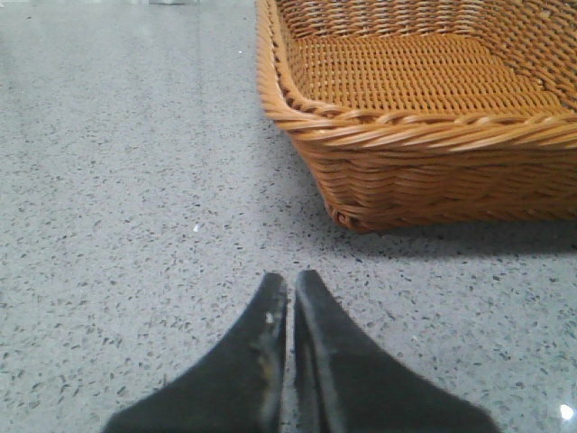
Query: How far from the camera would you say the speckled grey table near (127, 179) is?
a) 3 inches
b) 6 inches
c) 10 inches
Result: c) 10 inches
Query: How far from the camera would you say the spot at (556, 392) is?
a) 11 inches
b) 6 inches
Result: b) 6 inches
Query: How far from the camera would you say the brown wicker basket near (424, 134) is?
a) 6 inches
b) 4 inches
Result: a) 6 inches
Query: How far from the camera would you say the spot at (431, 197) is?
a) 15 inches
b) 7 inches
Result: b) 7 inches
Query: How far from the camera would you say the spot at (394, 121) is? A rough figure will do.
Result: 6 inches.
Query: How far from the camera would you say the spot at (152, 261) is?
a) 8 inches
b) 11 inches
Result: a) 8 inches
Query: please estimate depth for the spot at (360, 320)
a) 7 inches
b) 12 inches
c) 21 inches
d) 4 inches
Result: a) 7 inches
